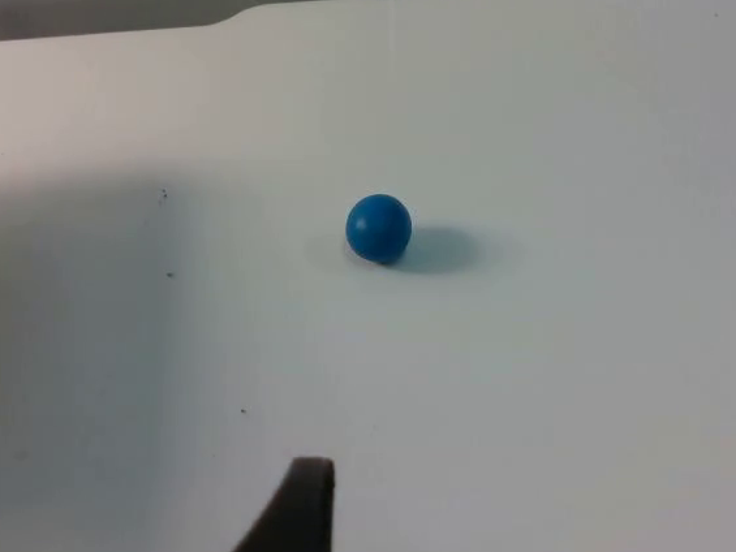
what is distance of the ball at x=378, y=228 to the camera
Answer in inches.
19.8
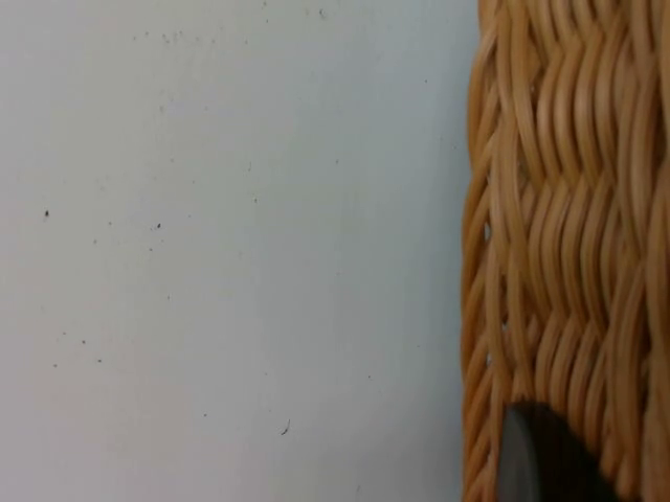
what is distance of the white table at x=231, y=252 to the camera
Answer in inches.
8.4
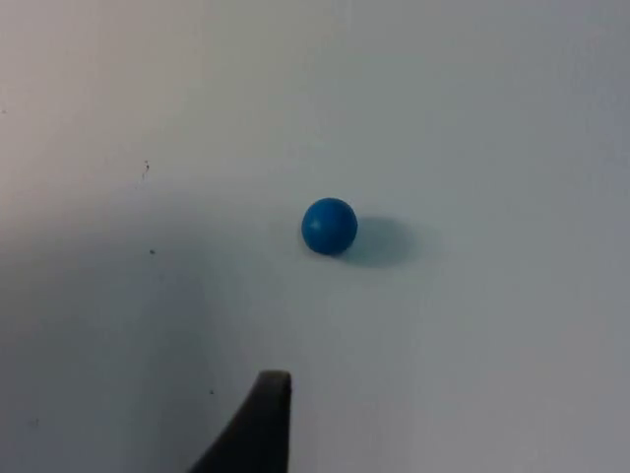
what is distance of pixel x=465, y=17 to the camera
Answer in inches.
22.9
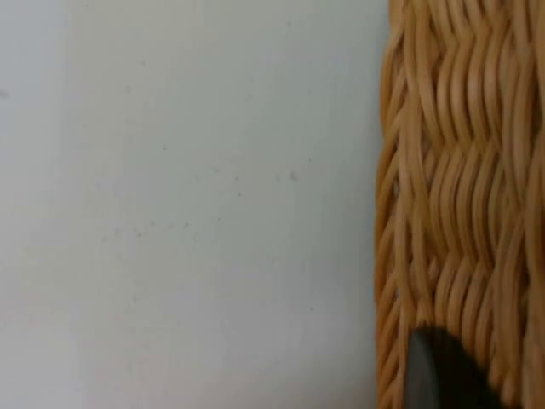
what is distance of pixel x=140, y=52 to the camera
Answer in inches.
5.8
